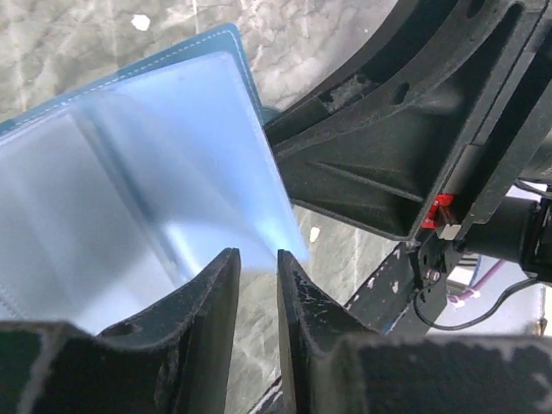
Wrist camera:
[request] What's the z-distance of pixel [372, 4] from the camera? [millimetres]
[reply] From the look of it, pixel [372, 4] is 268 mm from the camera.
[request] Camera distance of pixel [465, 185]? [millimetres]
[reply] The distance from the camera to pixel [465, 185] is 156 mm.
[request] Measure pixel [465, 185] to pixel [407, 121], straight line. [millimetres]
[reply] Taking depth into account, pixel [465, 185] and pixel [407, 121] are 37 mm apart.
